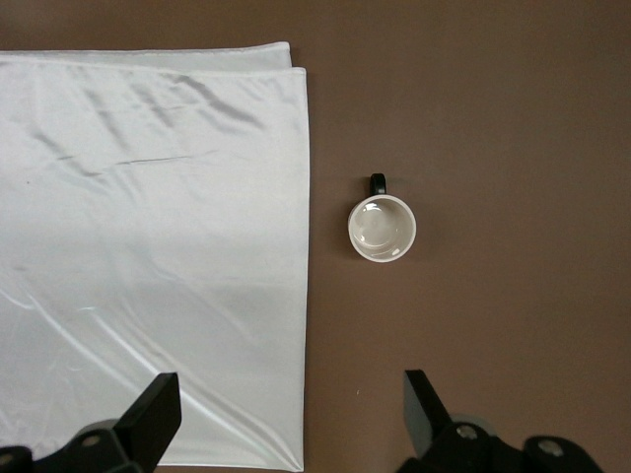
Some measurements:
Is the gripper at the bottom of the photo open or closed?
It's open
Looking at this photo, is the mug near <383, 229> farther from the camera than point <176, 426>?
Yes.
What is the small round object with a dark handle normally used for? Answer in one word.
Drinking
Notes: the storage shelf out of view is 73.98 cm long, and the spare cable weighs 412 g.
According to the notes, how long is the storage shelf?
73.98 cm
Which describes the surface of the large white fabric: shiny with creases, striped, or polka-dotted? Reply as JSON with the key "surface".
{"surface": "shiny with creases"}
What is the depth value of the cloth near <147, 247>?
62.9 cm, roughly.
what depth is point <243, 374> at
Point <243, 374> sits about 65.0 cm away.
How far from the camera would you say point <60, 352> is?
It's about 65.2 cm away.
